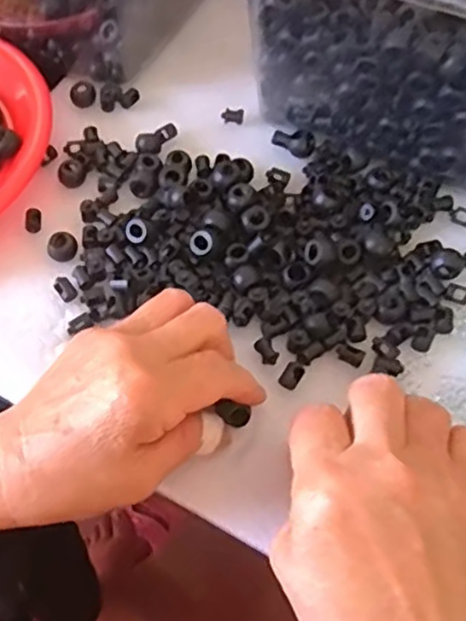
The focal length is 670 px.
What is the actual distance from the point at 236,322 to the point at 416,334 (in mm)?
95

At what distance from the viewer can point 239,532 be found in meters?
0.319

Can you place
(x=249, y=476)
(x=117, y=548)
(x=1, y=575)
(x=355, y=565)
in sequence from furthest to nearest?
1. (x=117, y=548)
2. (x=1, y=575)
3. (x=249, y=476)
4. (x=355, y=565)

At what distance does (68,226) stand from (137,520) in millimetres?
718

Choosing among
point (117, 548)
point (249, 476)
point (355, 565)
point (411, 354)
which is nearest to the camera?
point (355, 565)

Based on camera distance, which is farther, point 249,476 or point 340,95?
point 340,95

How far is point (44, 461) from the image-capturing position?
0.269 m

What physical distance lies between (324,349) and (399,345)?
0.040 meters

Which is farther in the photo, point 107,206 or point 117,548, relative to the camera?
point 117,548

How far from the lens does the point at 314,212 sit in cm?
40.9

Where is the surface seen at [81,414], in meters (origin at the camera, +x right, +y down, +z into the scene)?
(-0.064, 0.044, 0.273)

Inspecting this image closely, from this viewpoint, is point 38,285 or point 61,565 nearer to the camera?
point 38,285

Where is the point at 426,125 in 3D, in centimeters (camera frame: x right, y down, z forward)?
(10.6, -10.4, 40.0)

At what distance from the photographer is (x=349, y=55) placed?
37.8 centimetres

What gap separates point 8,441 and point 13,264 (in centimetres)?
14.2

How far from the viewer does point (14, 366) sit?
35.8cm

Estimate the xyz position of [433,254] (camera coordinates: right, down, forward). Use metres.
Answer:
(0.111, -0.031, 0.402)

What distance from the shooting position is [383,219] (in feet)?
1.334

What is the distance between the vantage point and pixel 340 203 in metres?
0.406

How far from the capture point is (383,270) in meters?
0.398

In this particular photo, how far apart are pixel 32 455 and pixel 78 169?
0.675 feet

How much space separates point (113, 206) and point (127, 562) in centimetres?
72.9

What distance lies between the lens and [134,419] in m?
0.268
